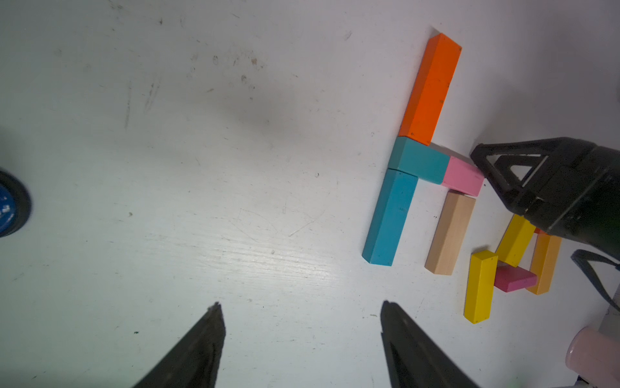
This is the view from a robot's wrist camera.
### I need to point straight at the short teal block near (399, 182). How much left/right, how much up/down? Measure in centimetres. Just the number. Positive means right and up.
(8.9, 0.1)

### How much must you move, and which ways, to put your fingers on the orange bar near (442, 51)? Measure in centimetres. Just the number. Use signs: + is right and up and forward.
(12.3, 10.5, 16.6)

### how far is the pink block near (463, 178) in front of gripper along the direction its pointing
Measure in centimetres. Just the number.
15.2

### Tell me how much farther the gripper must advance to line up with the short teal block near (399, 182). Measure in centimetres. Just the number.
12.7

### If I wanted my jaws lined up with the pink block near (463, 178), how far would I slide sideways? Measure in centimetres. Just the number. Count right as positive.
17.0

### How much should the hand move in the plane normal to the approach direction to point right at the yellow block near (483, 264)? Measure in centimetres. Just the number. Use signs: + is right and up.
(22.2, -11.2)

